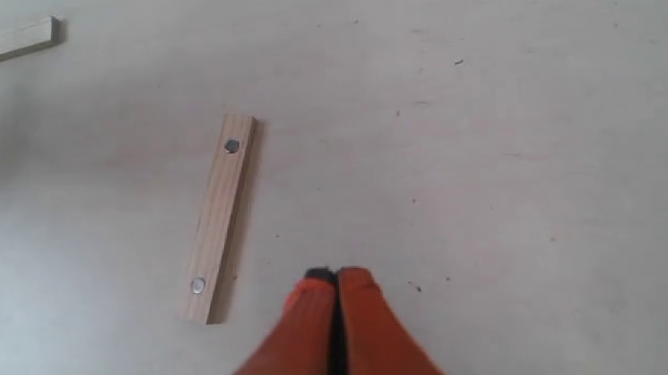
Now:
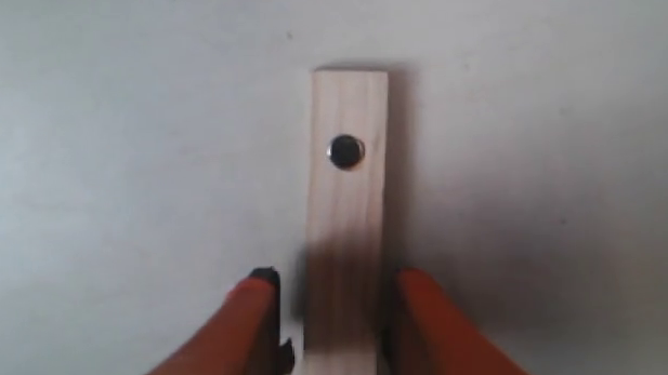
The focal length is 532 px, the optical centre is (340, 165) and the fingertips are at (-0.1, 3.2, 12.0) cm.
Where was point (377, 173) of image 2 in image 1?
[240, 159]
